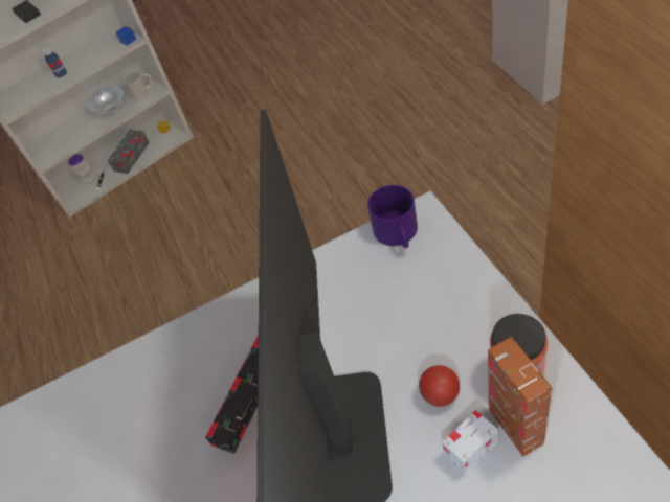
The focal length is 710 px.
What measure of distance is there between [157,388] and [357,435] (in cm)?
37.5

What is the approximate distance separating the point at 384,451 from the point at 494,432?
0.565 feet

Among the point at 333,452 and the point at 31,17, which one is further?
the point at 31,17

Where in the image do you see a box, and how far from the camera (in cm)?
(470, 441), 103.6 cm

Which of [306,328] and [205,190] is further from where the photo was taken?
[205,190]

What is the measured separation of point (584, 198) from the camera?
4.953 ft

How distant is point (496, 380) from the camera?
99.8cm

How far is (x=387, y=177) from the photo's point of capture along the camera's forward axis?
9.012 ft

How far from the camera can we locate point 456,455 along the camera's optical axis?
40.46 inches

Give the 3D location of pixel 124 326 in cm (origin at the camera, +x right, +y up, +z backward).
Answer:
(-75.3, -27.1, -252.9)

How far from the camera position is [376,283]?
130.2 cm

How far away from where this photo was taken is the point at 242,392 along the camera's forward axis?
1171 mm

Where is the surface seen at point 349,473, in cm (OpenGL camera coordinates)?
(2.2, -34.0, -108.3)

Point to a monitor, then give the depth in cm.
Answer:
(306, 370), 89.6 cm

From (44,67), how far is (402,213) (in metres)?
1.905

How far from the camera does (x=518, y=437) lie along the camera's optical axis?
103.2 centimetres

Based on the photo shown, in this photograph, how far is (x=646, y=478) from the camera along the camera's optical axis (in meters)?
1.012

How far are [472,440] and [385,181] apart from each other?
5.856 feet

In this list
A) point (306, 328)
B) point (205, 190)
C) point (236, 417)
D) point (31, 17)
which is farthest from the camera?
point (205, 190)
